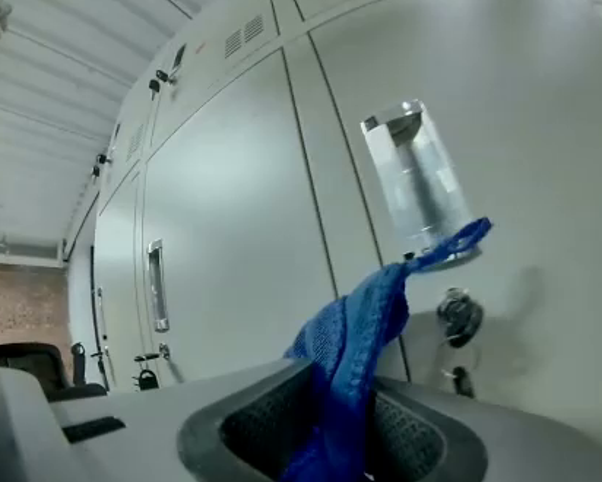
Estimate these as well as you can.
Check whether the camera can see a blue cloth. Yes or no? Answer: yes
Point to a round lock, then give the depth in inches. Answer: (459, 314), 3.7 inches
